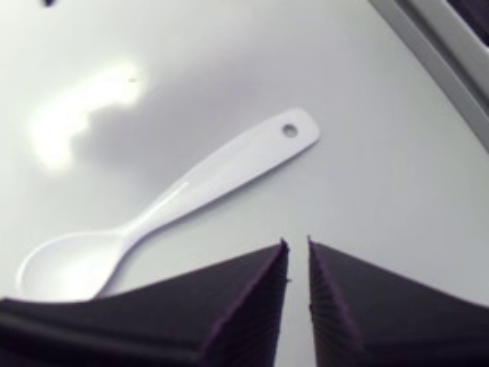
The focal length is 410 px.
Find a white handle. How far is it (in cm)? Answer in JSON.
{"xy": [283, 136], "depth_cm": 15.7}
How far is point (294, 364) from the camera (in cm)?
12.9
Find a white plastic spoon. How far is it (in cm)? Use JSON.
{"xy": [68, 265], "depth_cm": 13.1}
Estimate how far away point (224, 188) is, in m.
0.148
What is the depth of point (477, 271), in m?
0.147
